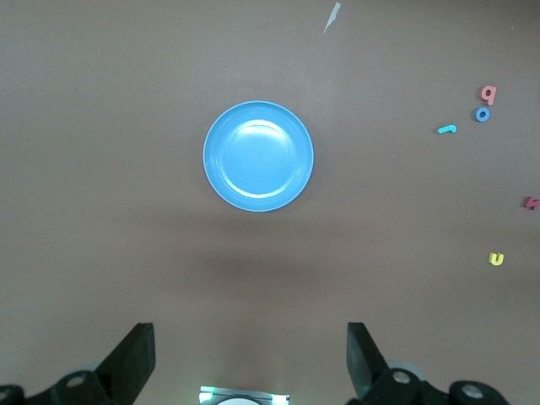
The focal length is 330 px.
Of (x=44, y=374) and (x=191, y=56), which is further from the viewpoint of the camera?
(x=44, y=374)

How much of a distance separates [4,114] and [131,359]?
2.207 feet

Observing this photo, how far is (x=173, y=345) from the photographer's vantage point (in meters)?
0.681

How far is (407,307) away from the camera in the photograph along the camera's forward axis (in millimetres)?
674

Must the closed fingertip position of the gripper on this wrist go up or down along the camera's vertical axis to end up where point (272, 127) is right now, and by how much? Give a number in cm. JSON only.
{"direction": "up", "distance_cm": 20.4}

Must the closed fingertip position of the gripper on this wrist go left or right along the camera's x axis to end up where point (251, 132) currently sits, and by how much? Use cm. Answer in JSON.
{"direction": "left", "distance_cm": 2.7}

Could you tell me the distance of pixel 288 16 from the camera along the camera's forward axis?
566mm

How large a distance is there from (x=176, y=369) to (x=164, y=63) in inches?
24.07

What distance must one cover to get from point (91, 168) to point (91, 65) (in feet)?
0.601

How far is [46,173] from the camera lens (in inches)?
24.01

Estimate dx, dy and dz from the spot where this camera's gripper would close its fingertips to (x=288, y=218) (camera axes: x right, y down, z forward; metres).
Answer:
(0.040, -0.039, 0.470)

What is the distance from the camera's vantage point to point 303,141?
587 mm

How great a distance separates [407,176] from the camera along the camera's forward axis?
0.623 metres

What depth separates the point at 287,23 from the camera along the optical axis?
0.568 meters

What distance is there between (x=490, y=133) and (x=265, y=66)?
0.440 metres

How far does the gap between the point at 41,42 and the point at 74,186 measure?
0.254m

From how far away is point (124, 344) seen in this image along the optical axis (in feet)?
0.418

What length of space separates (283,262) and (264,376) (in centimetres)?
26.2

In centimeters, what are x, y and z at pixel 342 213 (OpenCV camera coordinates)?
(13.5, 1.3, 63.5)

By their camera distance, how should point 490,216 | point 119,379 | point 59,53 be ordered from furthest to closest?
point 490,216
point 59,53
point 119,379

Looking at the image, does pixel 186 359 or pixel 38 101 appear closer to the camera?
pixel 38 101

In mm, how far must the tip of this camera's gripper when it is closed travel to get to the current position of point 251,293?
512

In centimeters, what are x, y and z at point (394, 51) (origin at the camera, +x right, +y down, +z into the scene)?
(21.8, -27.6, 58.0)

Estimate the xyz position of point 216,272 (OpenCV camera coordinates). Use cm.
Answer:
(-11.2, 13.3, 65.3)

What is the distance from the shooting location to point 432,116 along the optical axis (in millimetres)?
602

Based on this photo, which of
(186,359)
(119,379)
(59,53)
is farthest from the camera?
(186,359)

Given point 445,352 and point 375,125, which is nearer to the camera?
point 375,125
